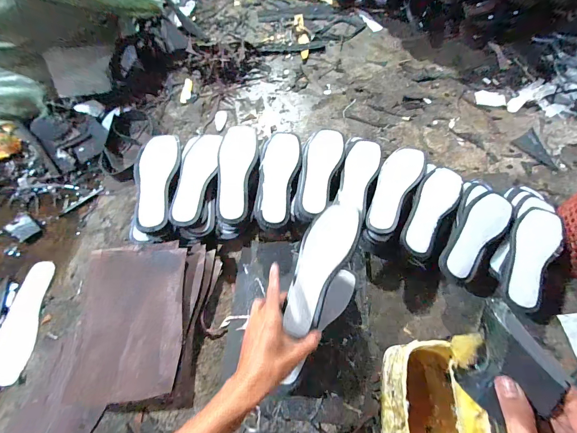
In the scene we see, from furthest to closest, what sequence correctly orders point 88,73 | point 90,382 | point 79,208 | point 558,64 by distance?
point 558,64 > point 88,73 > point 79,208 > point 90,382

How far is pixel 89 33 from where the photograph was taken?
77.5cm

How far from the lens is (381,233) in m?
0.57

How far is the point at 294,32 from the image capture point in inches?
37.97

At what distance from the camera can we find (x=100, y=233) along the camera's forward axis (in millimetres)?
664

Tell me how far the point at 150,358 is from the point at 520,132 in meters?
1.06

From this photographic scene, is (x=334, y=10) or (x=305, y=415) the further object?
(x=334, y=10)

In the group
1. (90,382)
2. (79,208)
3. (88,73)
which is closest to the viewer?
(90,382)

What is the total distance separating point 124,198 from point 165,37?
59.8cm

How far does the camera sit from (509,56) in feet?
3.09

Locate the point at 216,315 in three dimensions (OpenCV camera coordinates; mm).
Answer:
(-147, 203, 576)

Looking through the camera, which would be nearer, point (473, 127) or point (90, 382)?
point (90, 382)

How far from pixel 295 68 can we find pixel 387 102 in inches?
12.06

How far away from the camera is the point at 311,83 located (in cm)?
86.6

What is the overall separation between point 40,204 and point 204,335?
571 mm

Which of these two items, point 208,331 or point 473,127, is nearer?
point 208,331

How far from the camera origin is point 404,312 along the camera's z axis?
0.57 m

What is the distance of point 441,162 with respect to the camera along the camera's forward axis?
755mm

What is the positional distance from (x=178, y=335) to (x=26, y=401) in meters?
0.32

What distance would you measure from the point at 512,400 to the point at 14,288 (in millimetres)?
902

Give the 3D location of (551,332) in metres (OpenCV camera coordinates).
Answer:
(0.524, 0.231, 0.561)

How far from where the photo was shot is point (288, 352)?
1.224 ft

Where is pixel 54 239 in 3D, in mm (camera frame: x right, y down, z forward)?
(-574, 56, 691)
